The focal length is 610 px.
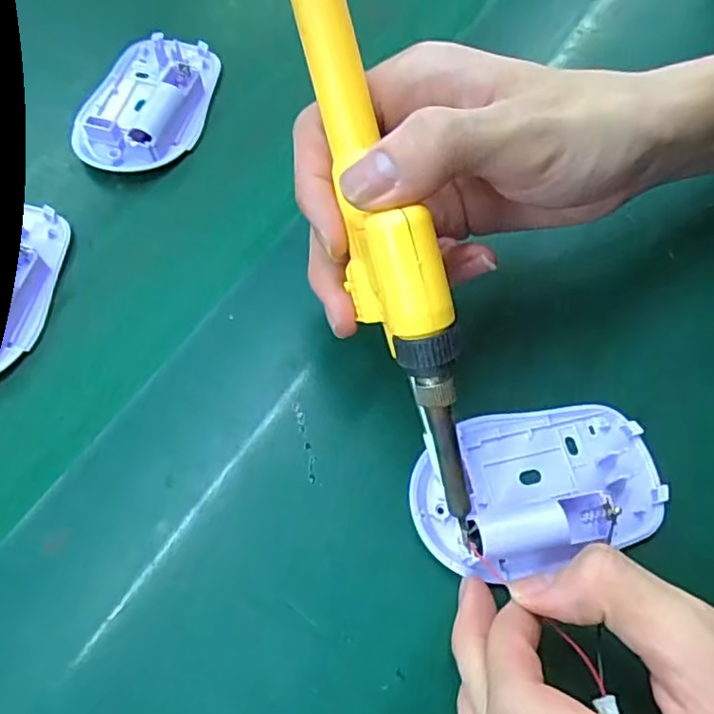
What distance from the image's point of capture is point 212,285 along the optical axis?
269mm

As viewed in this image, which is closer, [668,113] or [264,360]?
[668,113]

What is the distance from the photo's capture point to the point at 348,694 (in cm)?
21.0

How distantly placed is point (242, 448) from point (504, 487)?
4.05 inches

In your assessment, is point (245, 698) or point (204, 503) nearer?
point (245, 698)

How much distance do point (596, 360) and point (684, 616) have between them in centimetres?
11.3

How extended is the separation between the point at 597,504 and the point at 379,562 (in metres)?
0.084

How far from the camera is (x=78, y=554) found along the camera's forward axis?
0.222m

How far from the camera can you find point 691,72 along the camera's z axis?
0.687 ft

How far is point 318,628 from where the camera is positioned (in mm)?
218

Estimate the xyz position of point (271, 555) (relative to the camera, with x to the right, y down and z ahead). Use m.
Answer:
(-0.032, 0.073, 0.227)

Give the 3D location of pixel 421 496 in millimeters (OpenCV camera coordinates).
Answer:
(24, 53, 232)

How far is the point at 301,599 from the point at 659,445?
15.3 centimetres

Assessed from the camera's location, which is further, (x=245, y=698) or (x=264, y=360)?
(x=264, y=360)

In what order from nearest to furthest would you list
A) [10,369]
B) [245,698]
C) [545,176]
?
[545,176] < [245,698] < [10,369]

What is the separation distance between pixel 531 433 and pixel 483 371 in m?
0.032

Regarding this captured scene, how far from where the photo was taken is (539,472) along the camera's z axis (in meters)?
0.242

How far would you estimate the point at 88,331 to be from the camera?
263 millimetres

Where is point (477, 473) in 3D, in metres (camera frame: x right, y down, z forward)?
(0.047, 0.045, 0.239)

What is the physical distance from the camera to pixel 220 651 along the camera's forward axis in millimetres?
212

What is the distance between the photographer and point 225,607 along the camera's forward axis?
0.218 m

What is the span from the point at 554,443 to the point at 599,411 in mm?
24

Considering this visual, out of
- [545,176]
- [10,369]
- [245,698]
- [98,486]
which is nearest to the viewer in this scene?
[545,176]
